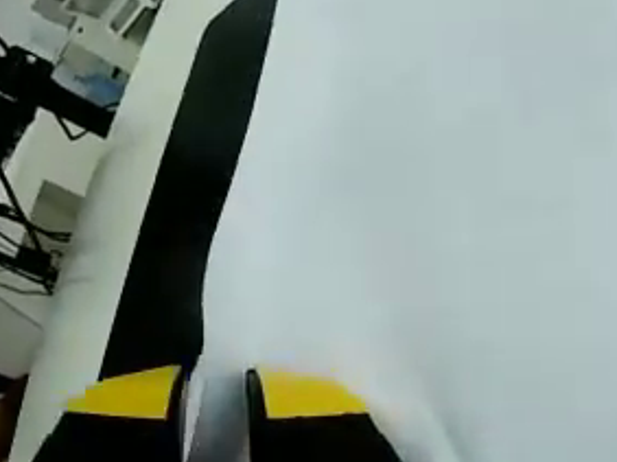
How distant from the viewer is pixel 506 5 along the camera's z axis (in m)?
0.106

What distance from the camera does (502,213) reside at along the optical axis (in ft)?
0.303

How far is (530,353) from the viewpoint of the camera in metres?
0.076

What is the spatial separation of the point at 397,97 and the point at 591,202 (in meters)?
0.071

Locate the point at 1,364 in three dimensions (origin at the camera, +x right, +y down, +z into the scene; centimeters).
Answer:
(-104.1, 51.2, 132.0)

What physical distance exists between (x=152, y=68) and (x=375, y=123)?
12.91 inches

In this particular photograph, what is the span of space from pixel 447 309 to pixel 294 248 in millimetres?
60

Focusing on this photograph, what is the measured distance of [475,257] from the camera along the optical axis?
0.094 m

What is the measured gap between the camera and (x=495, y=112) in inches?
3.98

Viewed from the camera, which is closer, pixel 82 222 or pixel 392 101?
pixel 392 101

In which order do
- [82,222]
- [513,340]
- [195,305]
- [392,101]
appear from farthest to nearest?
[82,222] → [195,305] → [392,101] → [513,340]

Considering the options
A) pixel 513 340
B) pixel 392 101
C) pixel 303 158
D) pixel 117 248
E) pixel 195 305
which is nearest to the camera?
pixel 513 340

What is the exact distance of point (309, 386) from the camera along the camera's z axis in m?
0.105

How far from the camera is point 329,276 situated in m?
0.126

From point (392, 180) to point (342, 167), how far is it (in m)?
0.023

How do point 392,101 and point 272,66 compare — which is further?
point 272,66

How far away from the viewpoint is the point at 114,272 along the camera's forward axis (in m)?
0.264

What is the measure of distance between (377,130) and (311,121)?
0.117 feet

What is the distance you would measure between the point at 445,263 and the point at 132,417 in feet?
0.236

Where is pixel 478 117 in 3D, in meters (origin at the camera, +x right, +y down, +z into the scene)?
(0.042, -0.026, 0.105)

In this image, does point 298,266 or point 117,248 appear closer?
point 298,266

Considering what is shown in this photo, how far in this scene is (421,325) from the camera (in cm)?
9.8

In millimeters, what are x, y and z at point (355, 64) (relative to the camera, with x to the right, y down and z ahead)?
(18, -56, 153)
